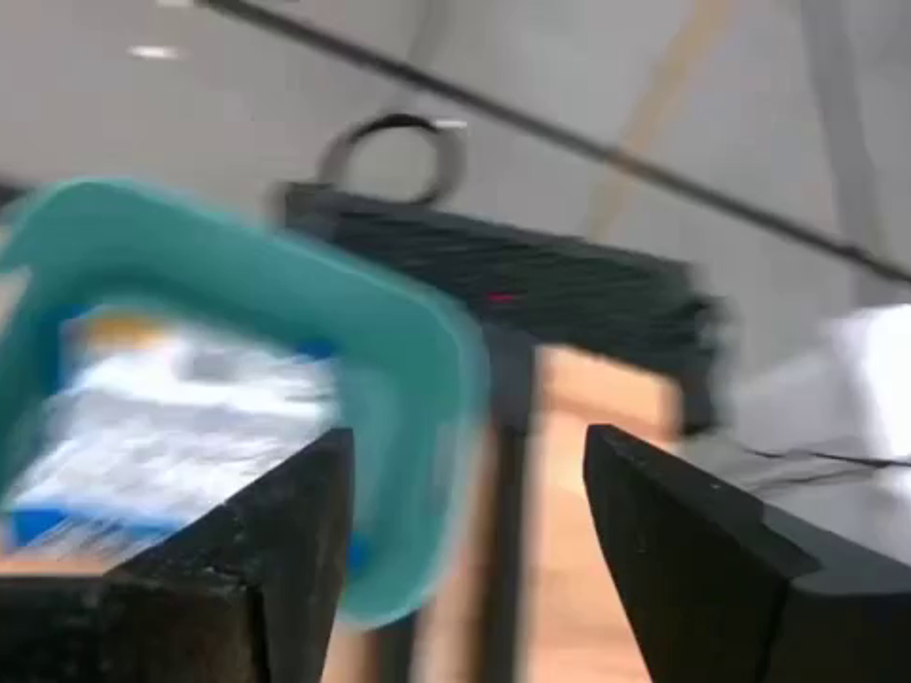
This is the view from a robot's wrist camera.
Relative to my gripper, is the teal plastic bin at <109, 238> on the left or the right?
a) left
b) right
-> a
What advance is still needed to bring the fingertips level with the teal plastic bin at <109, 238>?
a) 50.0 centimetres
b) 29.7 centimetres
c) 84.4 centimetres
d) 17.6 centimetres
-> d
